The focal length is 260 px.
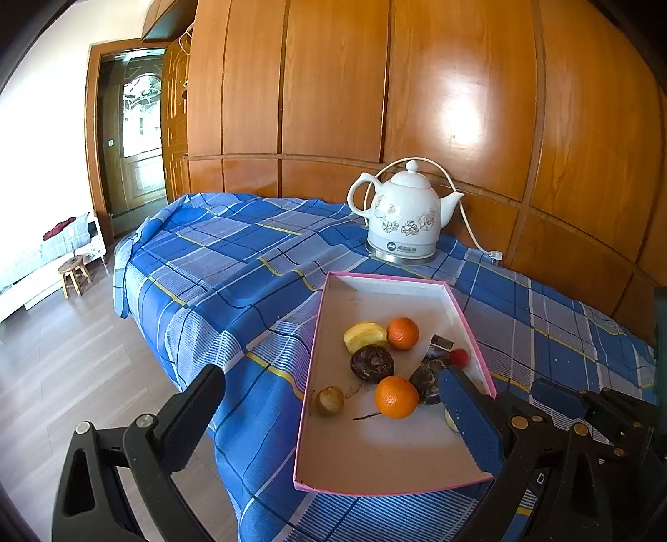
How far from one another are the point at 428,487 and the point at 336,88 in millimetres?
853

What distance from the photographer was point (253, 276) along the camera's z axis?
0.408 m

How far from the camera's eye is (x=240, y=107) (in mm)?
776

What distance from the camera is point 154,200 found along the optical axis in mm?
3275

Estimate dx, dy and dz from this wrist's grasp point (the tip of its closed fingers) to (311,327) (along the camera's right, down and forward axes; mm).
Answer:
(-24, 10, 178)

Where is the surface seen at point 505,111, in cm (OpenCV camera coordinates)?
(39.1, -40.3, 36.7)

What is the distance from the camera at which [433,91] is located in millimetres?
440

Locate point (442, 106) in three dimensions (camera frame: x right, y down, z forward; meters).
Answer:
(0.265, -0.441, 0.449)

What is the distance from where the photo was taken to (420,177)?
0.439 metres

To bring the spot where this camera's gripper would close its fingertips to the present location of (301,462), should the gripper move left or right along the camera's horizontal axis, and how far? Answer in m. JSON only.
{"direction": "left", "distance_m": 0.024}

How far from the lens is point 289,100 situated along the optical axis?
2.170 feet

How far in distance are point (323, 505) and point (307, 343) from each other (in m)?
0.177

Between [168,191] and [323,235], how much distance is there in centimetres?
259.5

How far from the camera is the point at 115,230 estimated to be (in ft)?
9.221

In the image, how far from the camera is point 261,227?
0.619m

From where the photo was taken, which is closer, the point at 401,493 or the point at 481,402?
the point at 481,402

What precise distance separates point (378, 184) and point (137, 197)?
4.317 metres

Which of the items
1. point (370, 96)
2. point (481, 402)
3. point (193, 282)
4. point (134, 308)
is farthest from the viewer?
point (370, 96)

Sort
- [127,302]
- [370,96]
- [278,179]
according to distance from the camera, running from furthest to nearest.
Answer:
[278,179] > [370,96] > [127,302]

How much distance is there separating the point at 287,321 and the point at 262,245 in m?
0.264

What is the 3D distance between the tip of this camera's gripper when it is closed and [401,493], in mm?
124

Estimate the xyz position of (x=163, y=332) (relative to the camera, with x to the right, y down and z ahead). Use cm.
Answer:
(-26.2, 6.5, 33.3)

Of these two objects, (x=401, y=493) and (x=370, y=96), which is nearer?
(x=401, y=493)

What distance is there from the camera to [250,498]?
152mm

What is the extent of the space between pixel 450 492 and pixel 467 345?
0.178 meters

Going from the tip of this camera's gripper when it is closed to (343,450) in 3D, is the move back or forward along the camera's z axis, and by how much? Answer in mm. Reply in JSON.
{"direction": "forward", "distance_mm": 61}

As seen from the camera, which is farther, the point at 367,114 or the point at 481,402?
the point at 367,114
